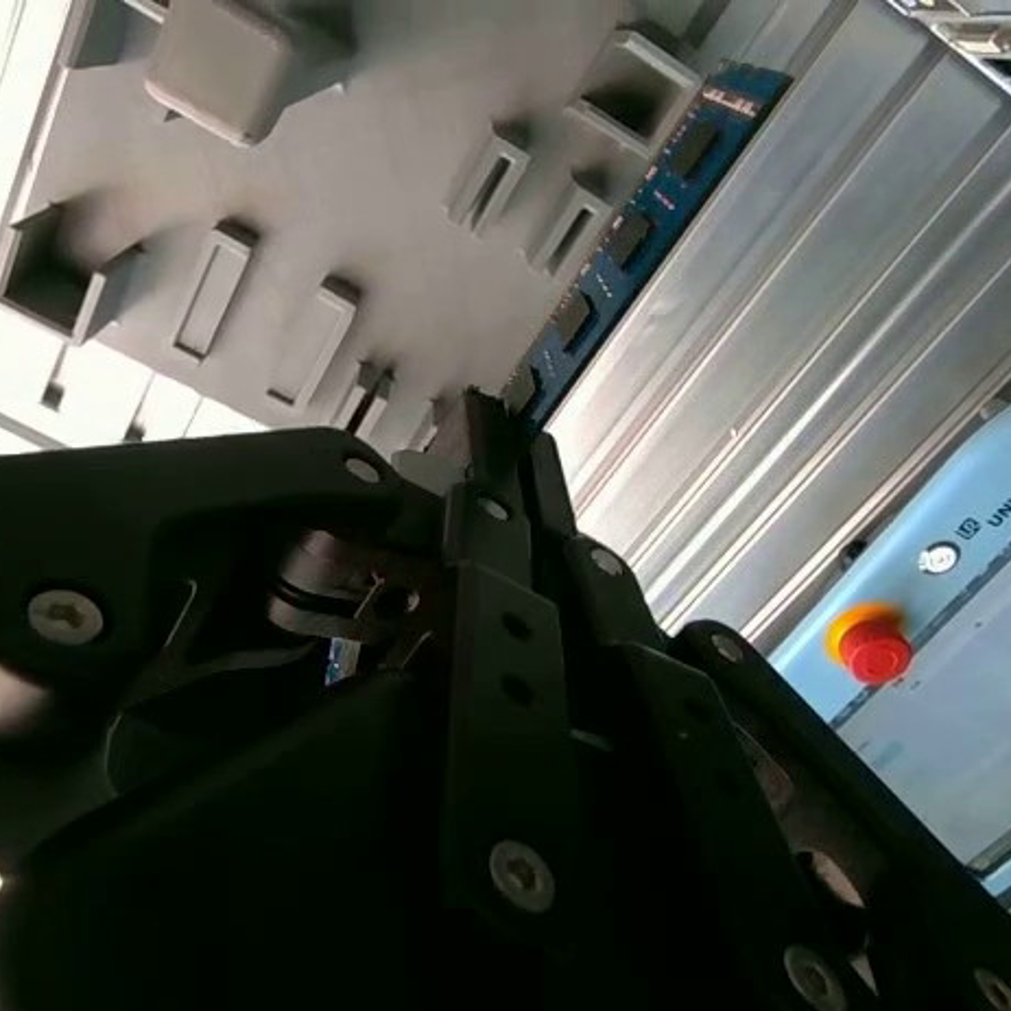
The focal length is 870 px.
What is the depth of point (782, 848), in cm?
8.2
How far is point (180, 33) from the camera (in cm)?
19.1
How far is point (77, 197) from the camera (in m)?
0.34
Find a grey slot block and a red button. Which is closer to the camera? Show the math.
Grey slot block: at (217, 278), depth ~ 34.9 cm
Red button: at (878, 653), depth ~ 38.7 cm
Depths: 34.9 < 38.7
Closer: grey slot block
